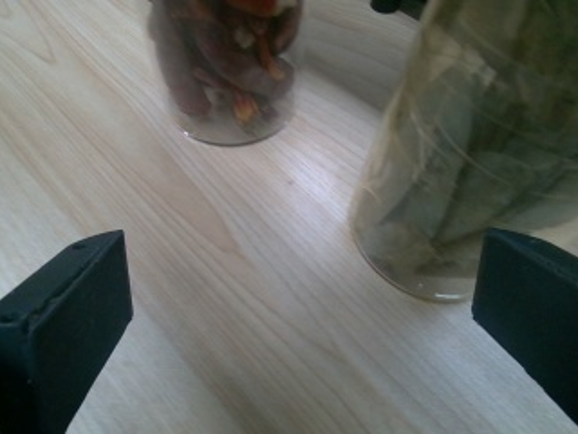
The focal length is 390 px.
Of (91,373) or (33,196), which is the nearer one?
(91,373)

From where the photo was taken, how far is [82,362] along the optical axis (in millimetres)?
68

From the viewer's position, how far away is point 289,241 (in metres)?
0.15

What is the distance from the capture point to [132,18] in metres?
0.21

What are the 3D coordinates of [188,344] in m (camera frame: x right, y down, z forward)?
(-0.034, 0.044, 0.132)

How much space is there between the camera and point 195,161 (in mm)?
168

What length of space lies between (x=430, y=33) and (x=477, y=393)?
112mm

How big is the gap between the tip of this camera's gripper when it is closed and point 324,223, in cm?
4.8

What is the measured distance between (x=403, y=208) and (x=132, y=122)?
0.13 metres

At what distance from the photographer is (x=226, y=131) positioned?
0.17m

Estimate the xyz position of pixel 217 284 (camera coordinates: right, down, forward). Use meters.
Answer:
(-0.026, 0.025, 0.143)

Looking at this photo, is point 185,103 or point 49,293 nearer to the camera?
point 49,293

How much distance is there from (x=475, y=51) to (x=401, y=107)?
27 millimetres

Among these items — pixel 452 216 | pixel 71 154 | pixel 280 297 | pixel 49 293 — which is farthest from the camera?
pixel 71 154

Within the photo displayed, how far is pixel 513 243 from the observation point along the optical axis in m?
0.08

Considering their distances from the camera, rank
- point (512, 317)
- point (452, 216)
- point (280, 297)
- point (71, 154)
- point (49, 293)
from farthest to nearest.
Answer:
point (71, 154), point (280, 297), point (452, 216), point (512, 317), point (49, 293)

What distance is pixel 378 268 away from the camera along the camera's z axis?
0.481 ft

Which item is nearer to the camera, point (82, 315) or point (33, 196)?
point (82, 315)

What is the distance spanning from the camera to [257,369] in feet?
0.43

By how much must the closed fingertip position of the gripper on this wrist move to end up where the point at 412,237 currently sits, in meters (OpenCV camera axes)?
(0.036, 0.000, 0.011)

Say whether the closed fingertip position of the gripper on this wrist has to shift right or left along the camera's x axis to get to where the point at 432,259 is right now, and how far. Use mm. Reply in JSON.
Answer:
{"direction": "right", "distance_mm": 43}

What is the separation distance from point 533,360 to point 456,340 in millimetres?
64

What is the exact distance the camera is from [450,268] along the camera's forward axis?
125 mm

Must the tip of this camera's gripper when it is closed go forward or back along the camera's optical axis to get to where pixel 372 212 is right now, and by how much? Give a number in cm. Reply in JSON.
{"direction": "forward", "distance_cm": 2.3}

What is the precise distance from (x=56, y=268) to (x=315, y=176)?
0.380ft

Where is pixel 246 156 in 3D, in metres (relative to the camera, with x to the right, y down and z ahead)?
(-0.019, -0.026, 0.171)

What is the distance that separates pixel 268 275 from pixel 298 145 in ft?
0.20
